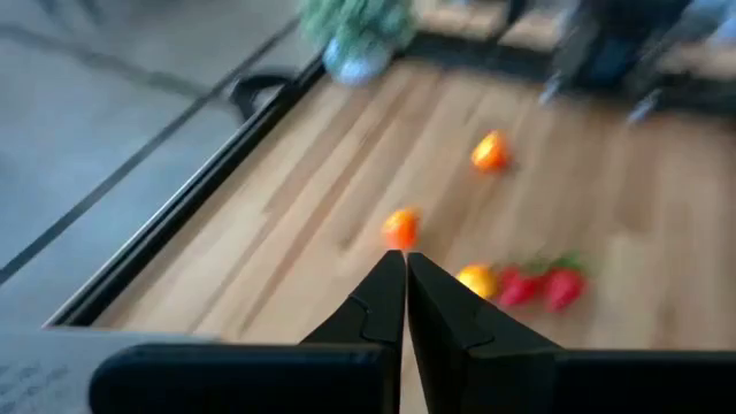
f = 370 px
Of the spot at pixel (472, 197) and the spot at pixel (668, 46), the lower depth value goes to the spot at pixel (472, 197).
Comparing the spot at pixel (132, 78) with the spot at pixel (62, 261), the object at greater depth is the spot at pixel (132, 78).
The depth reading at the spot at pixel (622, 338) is 30 centimeters.
